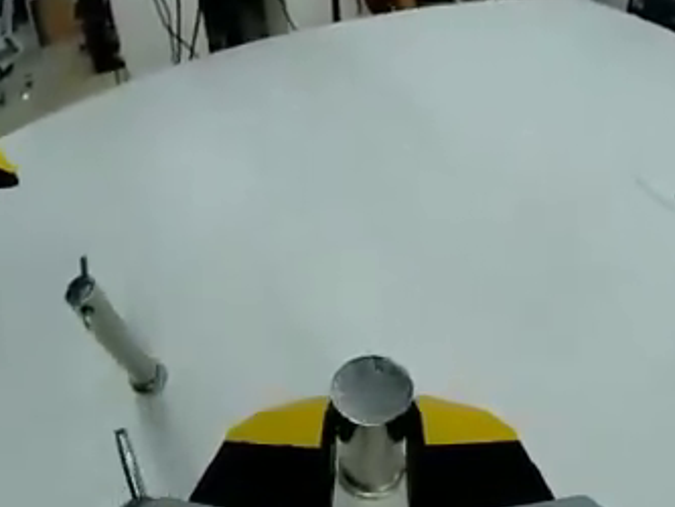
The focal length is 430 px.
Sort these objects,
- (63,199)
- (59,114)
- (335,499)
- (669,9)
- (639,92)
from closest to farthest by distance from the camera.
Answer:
1. (335,499)
2. (63,199)
3. (639,92)
4. (59,114)
5. (669,9)

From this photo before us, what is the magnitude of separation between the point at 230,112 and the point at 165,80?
0.149 m

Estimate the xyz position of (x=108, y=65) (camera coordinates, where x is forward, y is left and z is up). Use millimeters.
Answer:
(2858, 1859, 1451)

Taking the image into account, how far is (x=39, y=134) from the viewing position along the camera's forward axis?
372 mm

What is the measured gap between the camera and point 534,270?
0.204 meters

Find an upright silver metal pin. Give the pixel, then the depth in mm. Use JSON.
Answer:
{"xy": [373, 414], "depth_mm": 98}

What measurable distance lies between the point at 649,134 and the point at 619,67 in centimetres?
17.8

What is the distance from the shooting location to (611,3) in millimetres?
2542

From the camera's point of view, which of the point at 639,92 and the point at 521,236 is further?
the point at 639,92

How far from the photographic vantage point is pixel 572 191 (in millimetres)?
244

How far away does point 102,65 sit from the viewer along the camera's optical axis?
2.850 meters

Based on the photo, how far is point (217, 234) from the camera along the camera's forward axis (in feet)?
0.790

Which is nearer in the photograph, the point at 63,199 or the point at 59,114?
the point at 63,199

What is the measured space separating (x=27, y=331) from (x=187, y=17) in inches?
73.09

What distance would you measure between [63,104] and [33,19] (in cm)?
227.3

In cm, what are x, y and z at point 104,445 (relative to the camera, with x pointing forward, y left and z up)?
(15.1, 9.8, -8.4)

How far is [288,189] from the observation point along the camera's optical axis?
0.868 ft

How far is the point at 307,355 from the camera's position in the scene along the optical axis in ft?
0.594
